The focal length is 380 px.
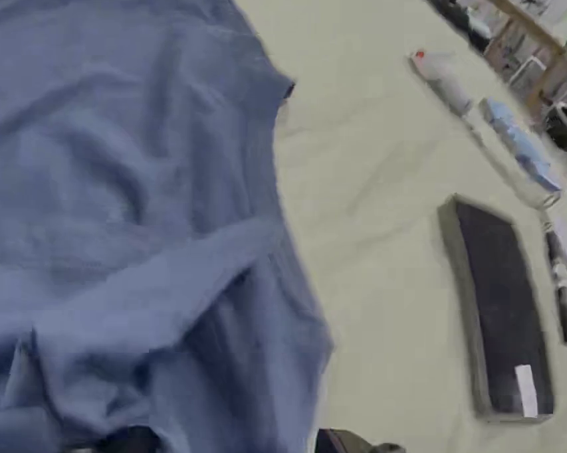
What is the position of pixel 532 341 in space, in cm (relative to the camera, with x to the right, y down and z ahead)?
(17.7, 7.4, 22.3)

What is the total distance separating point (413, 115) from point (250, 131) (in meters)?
0.20

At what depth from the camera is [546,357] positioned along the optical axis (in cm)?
21.9

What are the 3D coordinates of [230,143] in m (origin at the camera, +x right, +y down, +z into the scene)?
(-0.031, -0.051, 0.226)

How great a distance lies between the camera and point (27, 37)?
24.1cm

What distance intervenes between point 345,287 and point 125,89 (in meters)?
0.19

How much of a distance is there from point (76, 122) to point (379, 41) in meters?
0.42

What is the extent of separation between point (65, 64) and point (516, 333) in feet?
1.21

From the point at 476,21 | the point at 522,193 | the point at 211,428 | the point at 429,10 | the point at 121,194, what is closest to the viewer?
the point at 211,428

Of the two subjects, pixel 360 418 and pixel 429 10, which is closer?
pixel 360 418

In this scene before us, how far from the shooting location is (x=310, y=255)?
204 millimetres

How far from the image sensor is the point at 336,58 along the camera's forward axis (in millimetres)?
375

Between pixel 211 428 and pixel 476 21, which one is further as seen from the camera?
pixel 476 21

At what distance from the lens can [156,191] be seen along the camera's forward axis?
18.8 centimetres

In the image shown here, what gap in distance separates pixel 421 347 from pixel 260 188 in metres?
0.13

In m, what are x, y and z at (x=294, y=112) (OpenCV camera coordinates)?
(0.009, -0.087, 0.281)

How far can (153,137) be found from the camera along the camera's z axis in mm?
214

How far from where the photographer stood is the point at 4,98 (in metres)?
0.20

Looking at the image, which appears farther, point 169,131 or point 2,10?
point 2,10

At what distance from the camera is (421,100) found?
394 mm

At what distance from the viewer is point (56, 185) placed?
17.2 cm

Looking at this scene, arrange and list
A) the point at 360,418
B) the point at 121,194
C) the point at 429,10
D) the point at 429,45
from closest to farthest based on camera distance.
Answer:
the point at 360,418, the point at 121,194, the point at 429,45, the point at 429,10

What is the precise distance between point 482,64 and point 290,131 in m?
0.69
